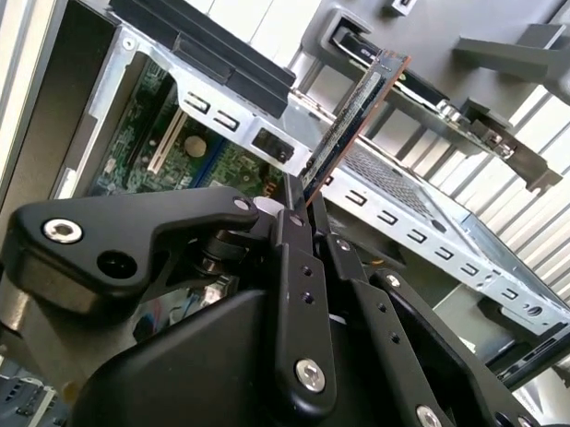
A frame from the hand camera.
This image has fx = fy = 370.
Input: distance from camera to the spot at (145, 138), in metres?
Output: Approx. 0.326 m
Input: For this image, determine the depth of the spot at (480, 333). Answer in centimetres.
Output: Approx. 26.5 cm
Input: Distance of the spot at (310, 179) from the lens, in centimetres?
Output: Approx. 14.6 cm
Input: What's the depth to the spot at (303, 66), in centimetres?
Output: Approx. 31.2 cm
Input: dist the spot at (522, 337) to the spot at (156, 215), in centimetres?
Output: Approx. 27.1 cm
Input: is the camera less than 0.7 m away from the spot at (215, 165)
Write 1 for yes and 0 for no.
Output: 1
